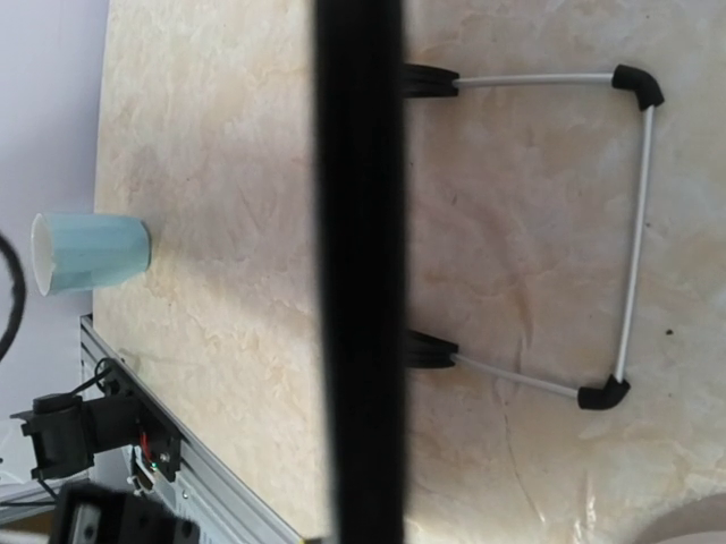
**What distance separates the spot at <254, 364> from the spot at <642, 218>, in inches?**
about 13in

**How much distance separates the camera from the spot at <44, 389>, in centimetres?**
about 81cm

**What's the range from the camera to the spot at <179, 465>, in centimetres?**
about 61cm

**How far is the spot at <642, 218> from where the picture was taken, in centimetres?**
about 24cm

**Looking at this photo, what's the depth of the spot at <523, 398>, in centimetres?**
about 30cm

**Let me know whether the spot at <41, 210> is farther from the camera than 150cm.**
no

